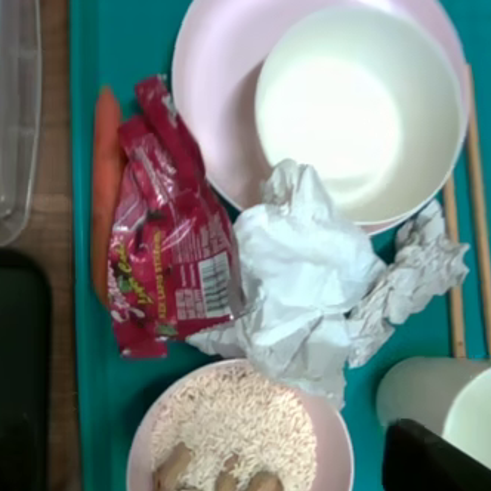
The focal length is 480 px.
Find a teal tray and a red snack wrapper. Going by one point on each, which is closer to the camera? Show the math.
Teal tray: at (124, 30), depth ≈ 28.9 cm
Red snack wrapper: at (173, 283), depth ≈ 25.0 cm
Comparison: 25.0 < 28.9
Answer: red snack wrapper
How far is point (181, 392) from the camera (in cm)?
27.8
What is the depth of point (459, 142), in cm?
26.5
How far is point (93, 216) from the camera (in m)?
0.265
